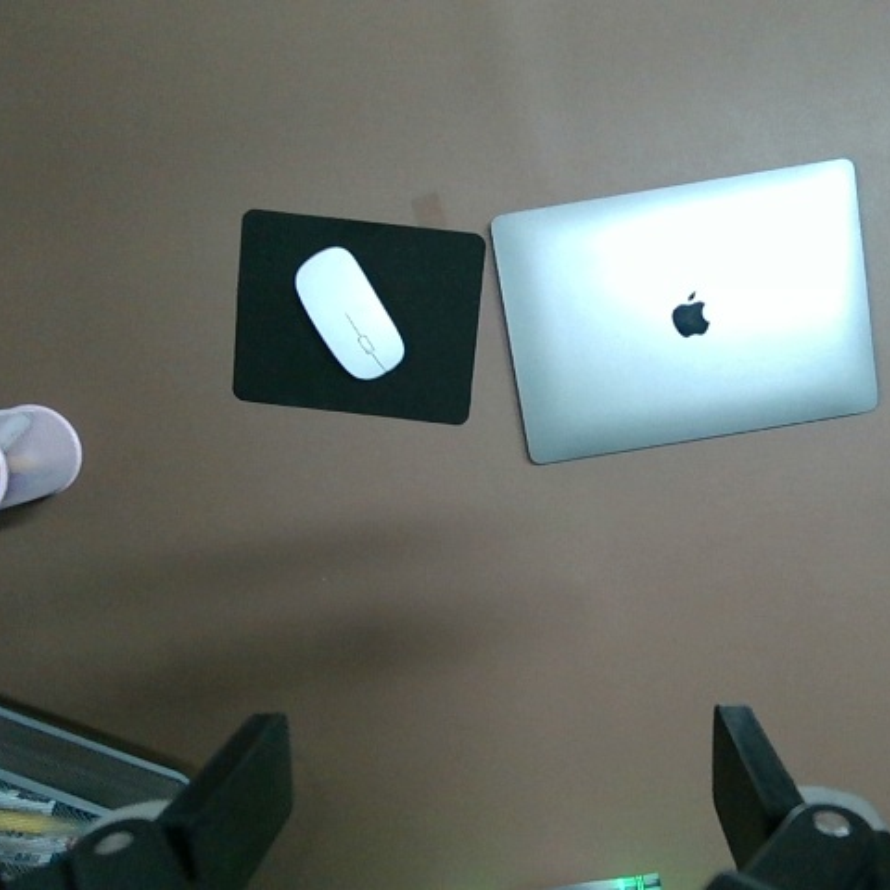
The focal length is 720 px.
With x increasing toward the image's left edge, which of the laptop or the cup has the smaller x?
the laptop
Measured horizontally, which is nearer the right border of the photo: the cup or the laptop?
the laptop
